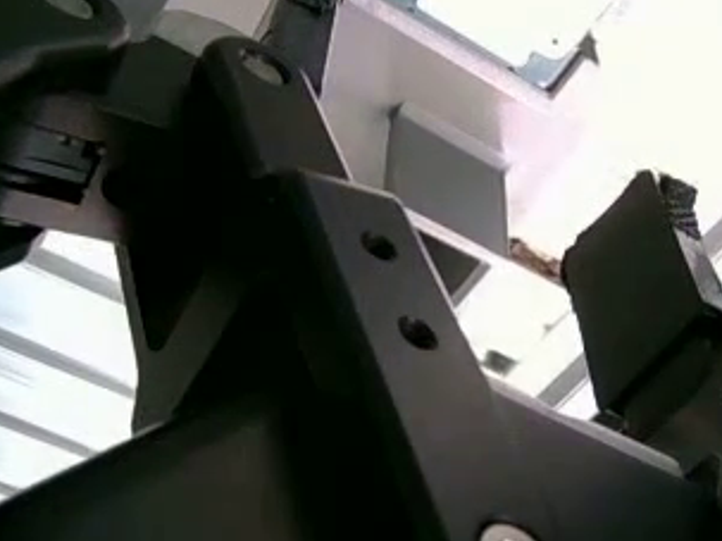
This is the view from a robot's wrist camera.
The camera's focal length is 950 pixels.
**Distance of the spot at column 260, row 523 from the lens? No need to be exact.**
approximately 0.07 m

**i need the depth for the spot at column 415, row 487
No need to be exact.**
approximately 0.07 m

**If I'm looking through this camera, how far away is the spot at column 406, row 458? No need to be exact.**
approximately 0.07 m

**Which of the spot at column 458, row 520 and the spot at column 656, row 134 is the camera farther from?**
the spot at column 656, row 134

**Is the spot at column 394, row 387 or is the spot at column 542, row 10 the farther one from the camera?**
the spot at column 542, row 10

